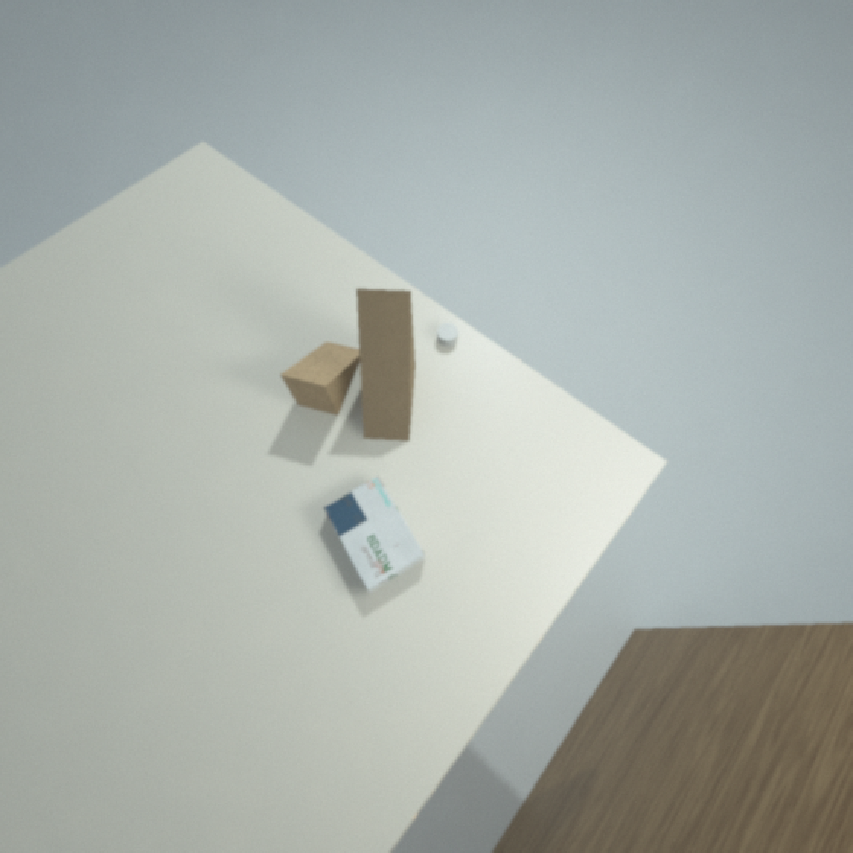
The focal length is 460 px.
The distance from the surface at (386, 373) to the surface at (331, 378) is 0.069 meters.
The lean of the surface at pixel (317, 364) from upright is 53°.
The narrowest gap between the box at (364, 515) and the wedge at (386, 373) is 0.058 meters.
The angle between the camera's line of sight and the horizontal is 66°.
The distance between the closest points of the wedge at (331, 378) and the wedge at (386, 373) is 0.019 meters.
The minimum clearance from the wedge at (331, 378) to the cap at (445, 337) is 0.105 meters.
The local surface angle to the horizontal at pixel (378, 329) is 54°.
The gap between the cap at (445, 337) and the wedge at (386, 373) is 0.050 meters.
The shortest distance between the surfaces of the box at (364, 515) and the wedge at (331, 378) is 0.111 meters.
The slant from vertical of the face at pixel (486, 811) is 90°.
